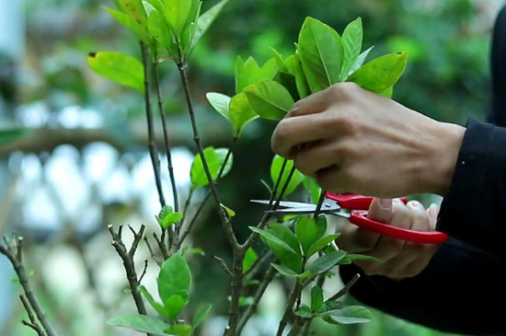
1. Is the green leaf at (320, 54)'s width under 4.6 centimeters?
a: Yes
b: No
a
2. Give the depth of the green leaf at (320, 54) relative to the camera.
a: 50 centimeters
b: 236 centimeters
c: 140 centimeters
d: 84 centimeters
d
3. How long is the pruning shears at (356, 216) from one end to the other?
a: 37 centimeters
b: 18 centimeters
b
